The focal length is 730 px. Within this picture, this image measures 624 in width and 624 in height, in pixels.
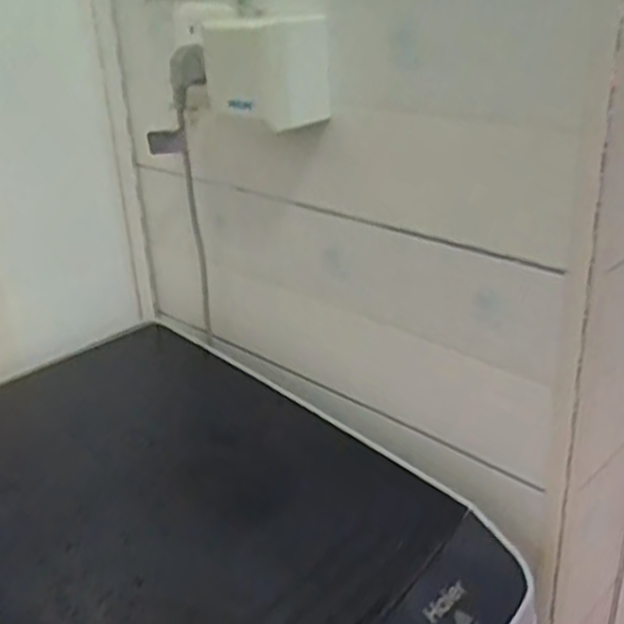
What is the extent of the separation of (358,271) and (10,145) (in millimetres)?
403

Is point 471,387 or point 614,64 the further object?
point 471,387

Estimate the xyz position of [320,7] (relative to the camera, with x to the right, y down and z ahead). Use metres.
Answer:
(0.007, -0.260, 0.619)

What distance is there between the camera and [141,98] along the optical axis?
32.81 inches

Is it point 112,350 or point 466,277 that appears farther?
point 112,350

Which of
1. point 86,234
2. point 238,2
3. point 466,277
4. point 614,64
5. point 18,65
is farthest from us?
point 86,234

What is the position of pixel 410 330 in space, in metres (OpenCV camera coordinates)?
(0.089, 0.017, 0.649)

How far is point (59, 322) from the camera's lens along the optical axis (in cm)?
86.4

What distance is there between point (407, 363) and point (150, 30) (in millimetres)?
455

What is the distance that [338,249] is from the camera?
67.4cm

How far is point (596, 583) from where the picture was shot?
69.8cm

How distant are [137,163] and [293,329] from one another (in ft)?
0.955

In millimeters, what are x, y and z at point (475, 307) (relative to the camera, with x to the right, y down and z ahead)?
(130, -3, 577)

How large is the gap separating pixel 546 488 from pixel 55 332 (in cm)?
57.7

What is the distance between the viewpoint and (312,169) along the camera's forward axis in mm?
644

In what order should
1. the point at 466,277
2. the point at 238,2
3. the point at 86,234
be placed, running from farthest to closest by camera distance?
1. the point at 86,234
2. the point at 238,2
3. the point at 466,277

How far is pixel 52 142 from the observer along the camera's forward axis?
0.808 m

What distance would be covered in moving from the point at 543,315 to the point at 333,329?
0.237 m

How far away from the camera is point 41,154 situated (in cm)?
80.3

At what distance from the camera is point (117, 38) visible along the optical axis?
819 mm

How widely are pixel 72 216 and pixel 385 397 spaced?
1.415 ft

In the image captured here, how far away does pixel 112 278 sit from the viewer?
90.8cm

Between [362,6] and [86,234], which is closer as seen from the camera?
[362,6]
